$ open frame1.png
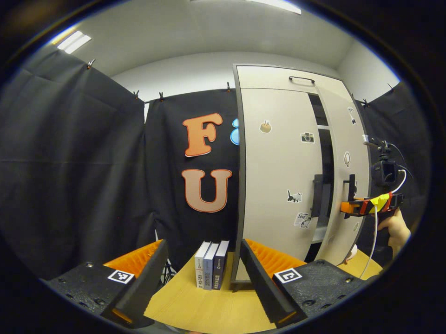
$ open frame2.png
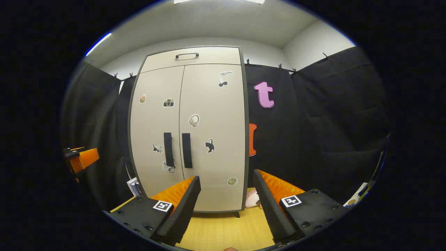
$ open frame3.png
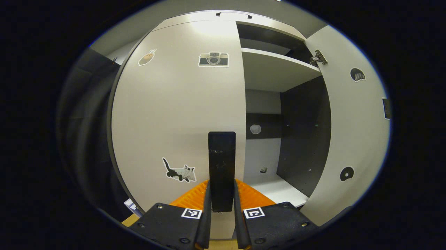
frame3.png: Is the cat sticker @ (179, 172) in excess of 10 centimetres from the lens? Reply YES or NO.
YES
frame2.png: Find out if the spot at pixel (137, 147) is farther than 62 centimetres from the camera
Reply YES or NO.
NO
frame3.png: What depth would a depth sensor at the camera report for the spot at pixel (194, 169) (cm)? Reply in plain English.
Estimated at 15.5 centimetres.
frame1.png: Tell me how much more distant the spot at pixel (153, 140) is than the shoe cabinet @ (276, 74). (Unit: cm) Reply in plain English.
The spot at pixel (153, 140) is farther by 51.8 centimetres.
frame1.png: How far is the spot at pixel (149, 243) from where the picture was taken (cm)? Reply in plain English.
About 81.9 centimetres from the camera.
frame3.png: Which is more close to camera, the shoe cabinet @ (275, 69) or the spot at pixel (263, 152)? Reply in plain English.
It looks like the shoe cabinet @ (275, 69) is nearer.
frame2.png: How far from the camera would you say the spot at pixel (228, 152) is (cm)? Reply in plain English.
43.7 centimetres or so.
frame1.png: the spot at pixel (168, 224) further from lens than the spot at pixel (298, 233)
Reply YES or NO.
YES
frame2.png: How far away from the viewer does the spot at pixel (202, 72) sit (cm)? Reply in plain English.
Approximately 44.1 centimetres.
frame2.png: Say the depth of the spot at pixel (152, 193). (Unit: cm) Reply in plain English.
40.1 centimetres.
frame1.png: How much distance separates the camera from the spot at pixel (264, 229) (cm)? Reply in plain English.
It's 41.7 centimetres away.
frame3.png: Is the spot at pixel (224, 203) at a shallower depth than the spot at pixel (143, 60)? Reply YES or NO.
YES
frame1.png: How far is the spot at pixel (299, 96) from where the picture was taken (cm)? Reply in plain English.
I'd say 43.1 centimetres.
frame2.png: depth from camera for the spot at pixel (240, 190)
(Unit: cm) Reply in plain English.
It's about 44.3 centimetres away.
